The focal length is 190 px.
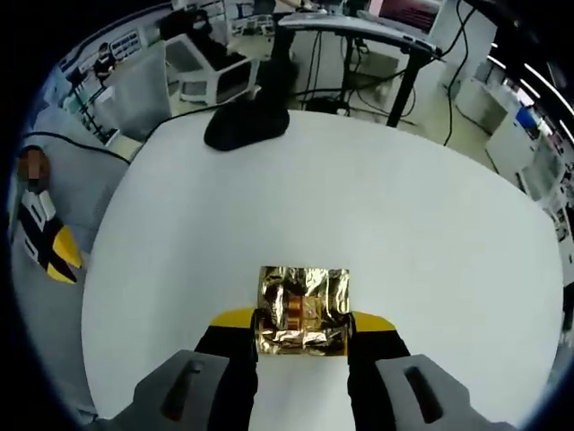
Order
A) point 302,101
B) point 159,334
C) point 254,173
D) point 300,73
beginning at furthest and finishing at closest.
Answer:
1. point 302,101
2. point 300,73
3. point 254,173
4. point 159,334

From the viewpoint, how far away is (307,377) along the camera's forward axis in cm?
10.0

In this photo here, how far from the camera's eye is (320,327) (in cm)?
11.2

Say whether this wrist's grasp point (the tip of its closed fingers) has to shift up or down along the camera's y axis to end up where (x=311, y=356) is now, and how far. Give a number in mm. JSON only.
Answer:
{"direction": "down", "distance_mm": 34}

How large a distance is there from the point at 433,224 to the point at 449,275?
0.05 metres

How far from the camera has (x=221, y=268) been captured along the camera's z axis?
5.23 inches

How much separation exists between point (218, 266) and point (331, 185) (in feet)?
0.38

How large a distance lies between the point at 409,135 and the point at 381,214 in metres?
0.15

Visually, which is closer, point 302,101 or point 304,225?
point 304,225

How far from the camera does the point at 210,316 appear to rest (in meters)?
0.12

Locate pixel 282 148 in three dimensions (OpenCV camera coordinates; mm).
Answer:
(-18, -79, 184)

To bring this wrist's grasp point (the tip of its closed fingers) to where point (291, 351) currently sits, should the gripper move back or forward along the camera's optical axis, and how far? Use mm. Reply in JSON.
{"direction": "back", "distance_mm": 22}

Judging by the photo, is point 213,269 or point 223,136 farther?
point 223,136

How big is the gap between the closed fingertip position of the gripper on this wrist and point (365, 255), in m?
0.05

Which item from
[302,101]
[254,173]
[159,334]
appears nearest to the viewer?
[159,334]

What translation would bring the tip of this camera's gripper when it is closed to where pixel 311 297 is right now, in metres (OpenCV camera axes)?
(-0.003, -0.007, -0.007)

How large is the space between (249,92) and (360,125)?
1130 millimetres

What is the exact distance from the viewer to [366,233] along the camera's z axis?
0.15 meters

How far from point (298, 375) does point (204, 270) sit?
0.10 metres

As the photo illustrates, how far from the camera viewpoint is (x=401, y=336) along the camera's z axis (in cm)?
11.2

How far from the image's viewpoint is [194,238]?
5.60 inches

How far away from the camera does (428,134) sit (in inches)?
52.96

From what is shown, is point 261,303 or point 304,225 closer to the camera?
point 261,303

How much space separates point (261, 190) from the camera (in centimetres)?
16.2

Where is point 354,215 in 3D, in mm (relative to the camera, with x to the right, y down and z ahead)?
(46, -8, 153)

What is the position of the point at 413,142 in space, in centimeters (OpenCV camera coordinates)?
(15.0, -10.9, 20.0)

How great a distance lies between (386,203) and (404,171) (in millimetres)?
53
